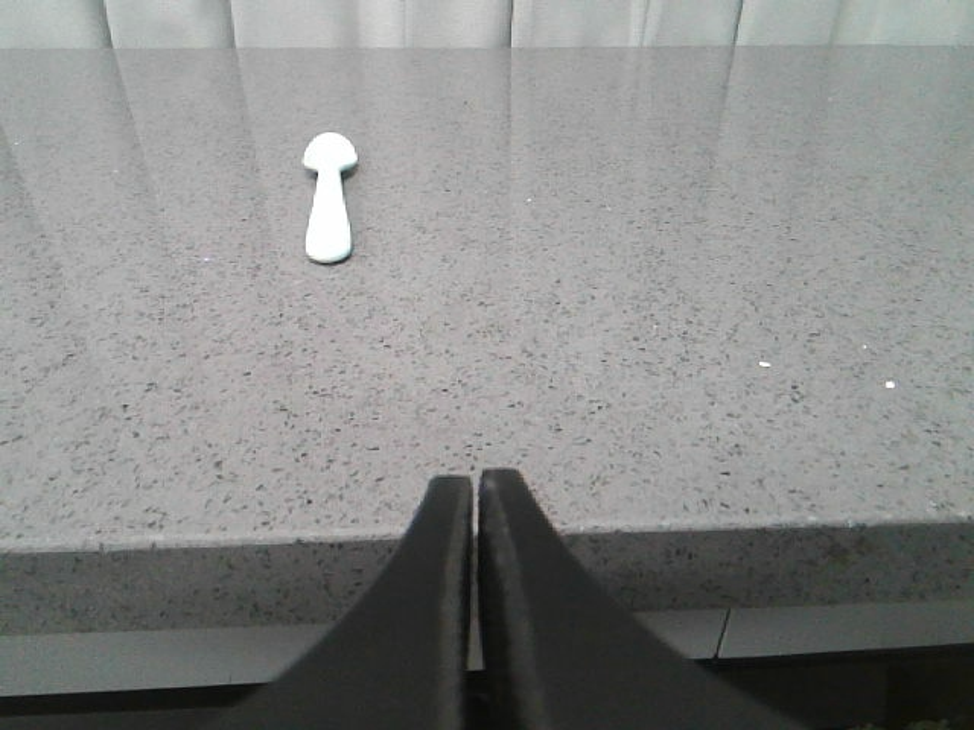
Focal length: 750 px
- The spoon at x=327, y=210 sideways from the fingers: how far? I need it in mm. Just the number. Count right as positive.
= -68
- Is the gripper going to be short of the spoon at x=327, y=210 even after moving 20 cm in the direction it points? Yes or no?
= yes
